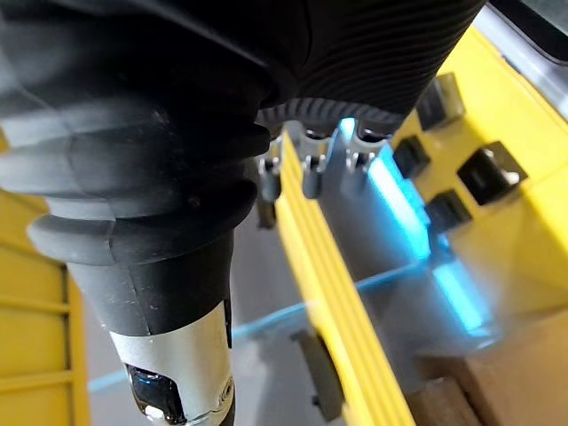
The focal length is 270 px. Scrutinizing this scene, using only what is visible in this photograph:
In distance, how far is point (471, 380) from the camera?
48.3cm

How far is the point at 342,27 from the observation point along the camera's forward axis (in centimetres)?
6.3

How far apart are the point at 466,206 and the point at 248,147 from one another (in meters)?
0.770

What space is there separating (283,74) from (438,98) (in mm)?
729

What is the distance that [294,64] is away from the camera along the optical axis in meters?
0.068

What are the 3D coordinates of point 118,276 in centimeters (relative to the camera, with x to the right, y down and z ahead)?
(-3.7, 1.2, 6.3)

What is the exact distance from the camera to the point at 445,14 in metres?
0.062

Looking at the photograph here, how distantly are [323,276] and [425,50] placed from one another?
0.368 metres

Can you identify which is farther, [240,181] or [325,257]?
[325,257]

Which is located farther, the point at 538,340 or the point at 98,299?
the point at 538,340

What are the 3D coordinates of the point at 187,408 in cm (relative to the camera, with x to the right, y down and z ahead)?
(-2.9, 5.9, 8.6)

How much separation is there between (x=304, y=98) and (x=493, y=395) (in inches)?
24.74

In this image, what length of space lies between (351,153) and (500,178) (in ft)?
1.940

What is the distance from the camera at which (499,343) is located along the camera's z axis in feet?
1.629

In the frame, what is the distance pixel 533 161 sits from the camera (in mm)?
493

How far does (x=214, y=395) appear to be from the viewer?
91 mm

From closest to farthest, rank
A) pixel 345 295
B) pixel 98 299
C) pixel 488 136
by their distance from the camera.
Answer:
pixel 98 299, pixel 345 295, pixel 488 136

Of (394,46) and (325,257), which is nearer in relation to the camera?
(394,46)

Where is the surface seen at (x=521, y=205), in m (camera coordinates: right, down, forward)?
(0.492, -0.041, 0.544)

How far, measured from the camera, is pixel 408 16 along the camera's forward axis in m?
0.062

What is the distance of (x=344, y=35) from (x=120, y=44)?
51 mm

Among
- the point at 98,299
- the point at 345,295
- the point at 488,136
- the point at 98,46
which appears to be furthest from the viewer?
the point at 488,136

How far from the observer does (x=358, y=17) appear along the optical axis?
0.061 meters
